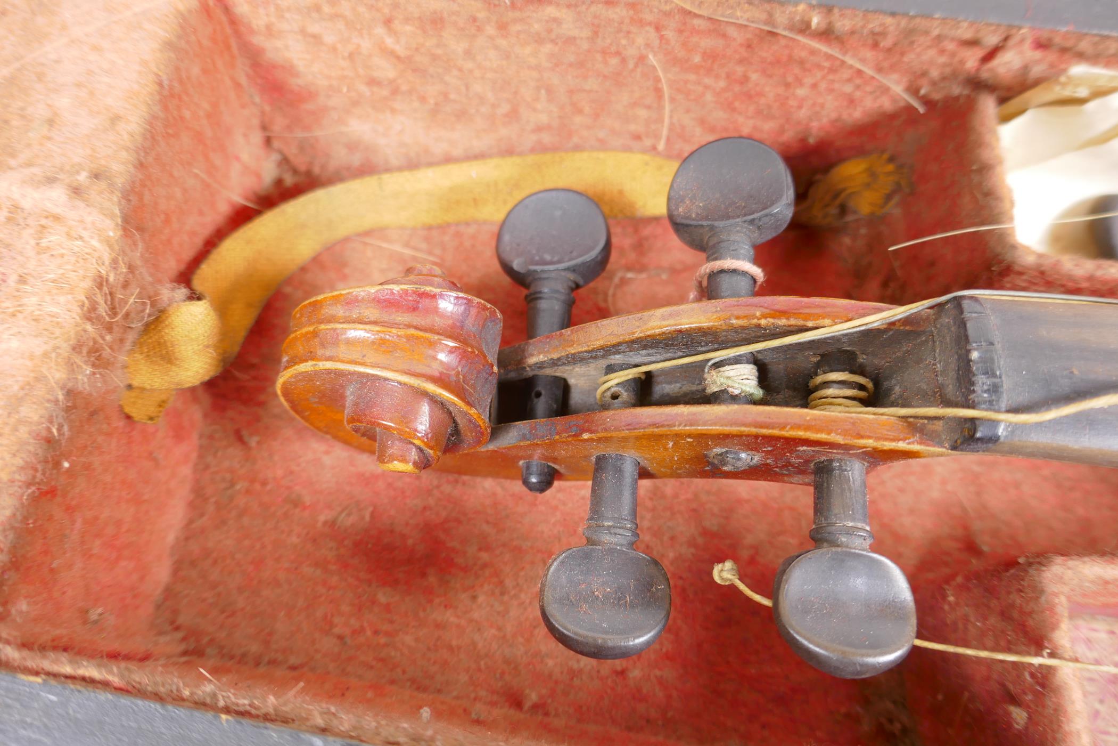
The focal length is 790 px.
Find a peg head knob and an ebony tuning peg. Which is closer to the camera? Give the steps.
Peg head knob: pixel (844, 611), depth ≈ 12.2 cm
Ebony tuning peg: pixel (550, 278), depth ≈ 17.2 cm
Comparison: 12.2 < 17.2
Closer to the camera: peg head knob
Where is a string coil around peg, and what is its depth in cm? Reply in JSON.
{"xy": [722, 267], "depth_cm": 14.9}
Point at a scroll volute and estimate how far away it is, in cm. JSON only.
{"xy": [395, 368], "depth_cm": 13.3}
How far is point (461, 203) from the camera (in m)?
0.225
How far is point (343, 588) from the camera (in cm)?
19.5
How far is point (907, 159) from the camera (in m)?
0.197
